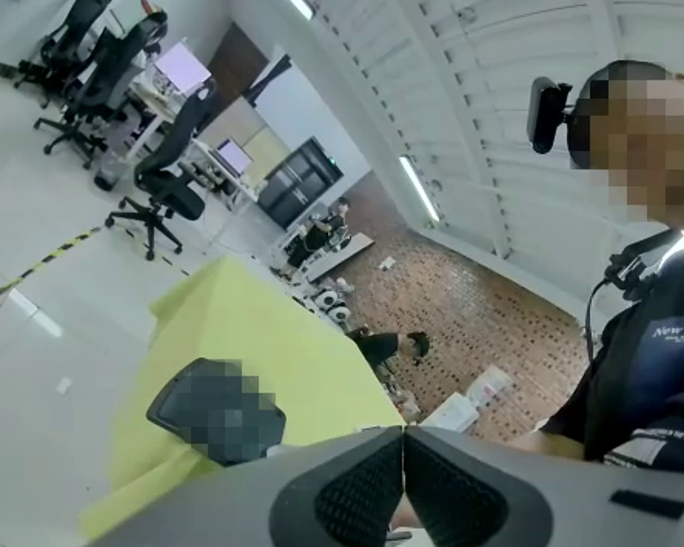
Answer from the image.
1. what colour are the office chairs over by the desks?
The office chairs are black.
2. Need the farther of the spot near (217,409) and the table near (264,345) from the camera. Reply in plain English.
My answer is the table.
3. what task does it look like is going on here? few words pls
handling items at a covered table
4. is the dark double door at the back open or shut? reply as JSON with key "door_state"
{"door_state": "shut"}
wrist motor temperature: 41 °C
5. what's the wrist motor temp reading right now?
The wrist motor temperature reads 41 °C.
